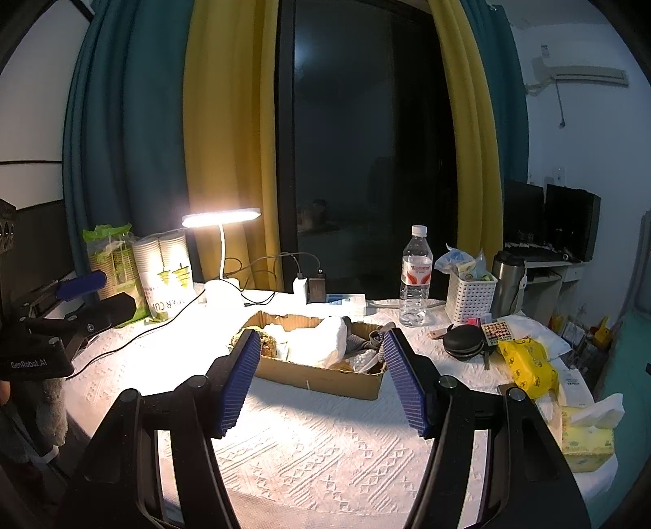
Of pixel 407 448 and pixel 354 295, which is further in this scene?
pixel 354 295

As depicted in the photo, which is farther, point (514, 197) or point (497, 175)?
point (514, 197)

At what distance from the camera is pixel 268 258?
817mm

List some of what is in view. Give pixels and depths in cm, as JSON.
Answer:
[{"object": "shallow cardboard box", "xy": [326, 377], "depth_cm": 34.6}, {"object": "white folded cloth", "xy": [322, 344], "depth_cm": 37.9}, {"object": "white tablecloth", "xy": [326, 448], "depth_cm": 27.1}, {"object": "brown fuzzy ball", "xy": [269, 344], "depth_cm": 39.3}, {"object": "lit desk lamp", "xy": [222, 218], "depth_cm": 45.4}]

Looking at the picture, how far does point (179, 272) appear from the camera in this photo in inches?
21.85

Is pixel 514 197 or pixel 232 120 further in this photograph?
pixel 514 197

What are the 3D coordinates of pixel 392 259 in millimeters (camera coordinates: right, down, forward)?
(305, -27, 1073)

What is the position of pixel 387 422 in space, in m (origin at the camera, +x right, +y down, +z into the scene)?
(0.095, 0.228, 0.304)

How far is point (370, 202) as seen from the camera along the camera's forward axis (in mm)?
993

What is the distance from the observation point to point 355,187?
970 mm

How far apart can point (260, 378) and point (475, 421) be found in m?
0.401

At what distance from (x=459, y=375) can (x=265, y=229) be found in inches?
26.05

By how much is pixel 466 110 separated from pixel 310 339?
1.054 metres

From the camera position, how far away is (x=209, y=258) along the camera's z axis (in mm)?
756

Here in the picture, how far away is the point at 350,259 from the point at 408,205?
0.340 m

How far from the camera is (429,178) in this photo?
96.9 centimetres

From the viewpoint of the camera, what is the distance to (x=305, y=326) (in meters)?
0.479

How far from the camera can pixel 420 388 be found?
81mm
